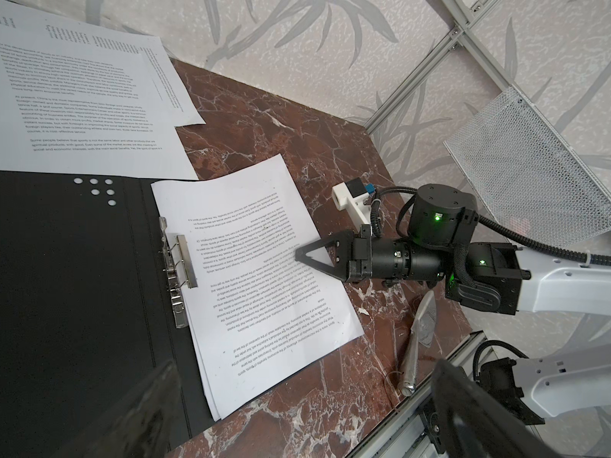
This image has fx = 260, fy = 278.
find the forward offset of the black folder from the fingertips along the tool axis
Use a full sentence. The gripper's remaining advance to be level with the black folder is 118 millimeters.
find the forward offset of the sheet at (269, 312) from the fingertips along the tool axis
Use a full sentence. The gripper's remaining advance to be level with the sheet at (269, 312) is 224 millimeters.
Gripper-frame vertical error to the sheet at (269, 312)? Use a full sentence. The up/down move of the end effector in its own frame that lines it up with the sheet at (269, 312) is 183 millimeters down.
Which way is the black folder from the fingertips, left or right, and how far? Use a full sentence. Relative to the jaws, the side-to-side position of the black folder is 231 millimeters to the left.
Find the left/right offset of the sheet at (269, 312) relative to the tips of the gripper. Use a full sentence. Compared with the fingertips, the sheet at (269, 312) sits off to the side by 48 millimeters to the left.
